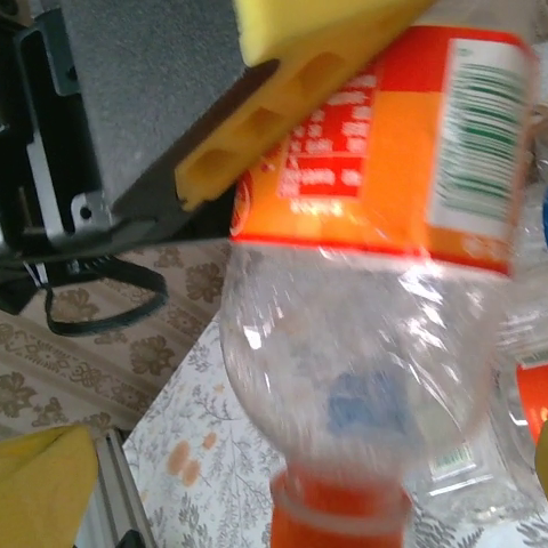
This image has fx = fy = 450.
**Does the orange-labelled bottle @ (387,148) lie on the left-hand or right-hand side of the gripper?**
Hmm, right.

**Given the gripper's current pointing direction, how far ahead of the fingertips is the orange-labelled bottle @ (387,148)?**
Estimated 0.8 centimeters.

